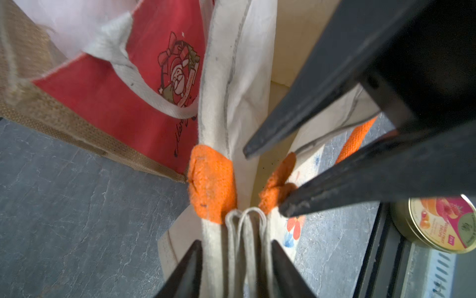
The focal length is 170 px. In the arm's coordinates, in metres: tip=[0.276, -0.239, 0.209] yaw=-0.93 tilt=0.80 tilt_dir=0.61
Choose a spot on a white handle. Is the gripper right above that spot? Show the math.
White handle: pixel (106, 48)
Going straight down, the gripper lands at: (236, 244)
Gap right in the picture ≈ -0.078 m
Gap up in the picture ≈ 0.103 m
Picture right, in the arm's axes = (cos(yaw), sin(yaw)) = (cos(-0.93), sin(-0.93)) = (0.598, -0.802)
Picture up, in the arm's axes = (-sin(yaw), cos(yaw)) = (0.802, 0.598)
Move = gap right × picture right + gap up × picture up = -0.078 × (0.598, -0.802) + 0.103 × (0.802, 0.598) = (0.036, 0.124) m
Target = tip + move = (0.276, -0.239) + (0.036, 0.124) = (0.312, -0.115) m
Length of the move = √(0.036² + 0.124²) = 0.129 m
Lined up (within 0.02 m)? 0.129 ≥ 0.02, so no
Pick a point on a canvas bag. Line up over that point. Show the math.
Canvas bag: pixel (78, 103)
Going straight down, the gripper lands at: (236, 244)
Gap right in the picture ≈ -0.103 m
Gap up in the picture ≈ 0.079 m
Picture right, in the arm's axes = (cos(yaw), sin(yaw)) = (cos(-0.93), sin(-0.93)) = (0.598, -0.802)
Picture up, in the arm's axes = (-sin(yaw), cos(yaw)) = (0.802, 0.598)
Move = gap right × picture right + gap up × picture up = -0.103 × (0.598, -0.802) + 0.079 × (0.802, 0.598) = (0.002, 0.130) m
Target = tip + move = (0.276, -0.239) + (0.002, 0.130) = (0.278, -0.109) m
Length of the move = √(0.002² + 0.130²) = 0.130 m
Lined up before the move (within 0.02 m)? 0.130 ≥ 0.02, so no
